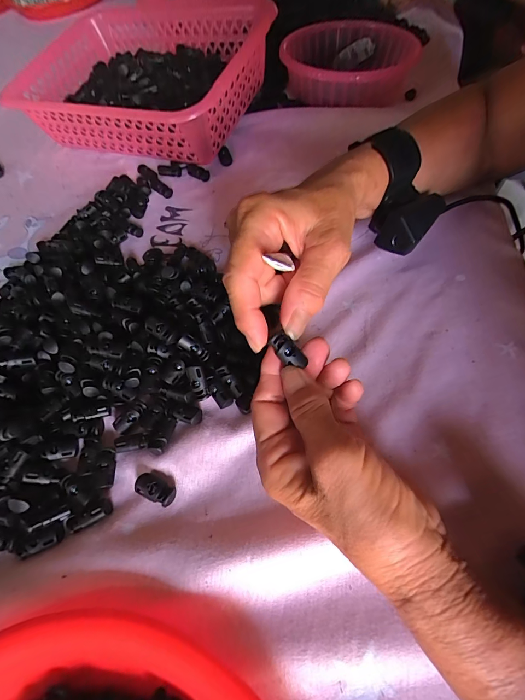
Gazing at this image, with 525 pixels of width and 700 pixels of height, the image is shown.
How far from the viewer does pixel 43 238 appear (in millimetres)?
376

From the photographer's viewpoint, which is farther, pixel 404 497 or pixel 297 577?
pixel 297 577

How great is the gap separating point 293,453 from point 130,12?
0.61 metres

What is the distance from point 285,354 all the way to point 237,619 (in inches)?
6.13

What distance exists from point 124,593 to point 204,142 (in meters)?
0.41

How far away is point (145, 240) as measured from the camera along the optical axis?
0.36 metres

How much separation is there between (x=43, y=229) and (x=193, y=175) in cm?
18.1

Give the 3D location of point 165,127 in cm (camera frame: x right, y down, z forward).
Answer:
(-9.9, -22.9, 35.0)

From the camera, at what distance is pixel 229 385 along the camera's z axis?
259 mm

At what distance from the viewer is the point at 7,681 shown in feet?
0.60

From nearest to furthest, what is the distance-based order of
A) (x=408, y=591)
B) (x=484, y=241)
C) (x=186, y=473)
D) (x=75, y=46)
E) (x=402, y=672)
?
(x=408, y=591) → (x=402, y=672) → (x=186, y=473) → (x=484, y=241) → (x=75, y=46)

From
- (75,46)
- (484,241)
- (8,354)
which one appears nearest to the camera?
(8,354)

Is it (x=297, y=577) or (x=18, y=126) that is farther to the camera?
(x=18, y=126)

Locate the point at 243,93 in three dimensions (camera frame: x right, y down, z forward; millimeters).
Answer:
(-23, -300, 398)

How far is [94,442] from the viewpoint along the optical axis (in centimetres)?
25.1

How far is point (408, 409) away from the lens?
0.811 feet

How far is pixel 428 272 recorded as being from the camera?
0.31 metres

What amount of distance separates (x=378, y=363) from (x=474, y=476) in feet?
0.32

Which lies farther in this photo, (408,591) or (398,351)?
(398,351)

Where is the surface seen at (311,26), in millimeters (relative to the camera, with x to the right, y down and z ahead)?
(65, -422, 444)

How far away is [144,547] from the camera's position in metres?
0.21

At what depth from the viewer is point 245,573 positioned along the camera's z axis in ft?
0.66

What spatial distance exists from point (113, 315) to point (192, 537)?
18.6cm
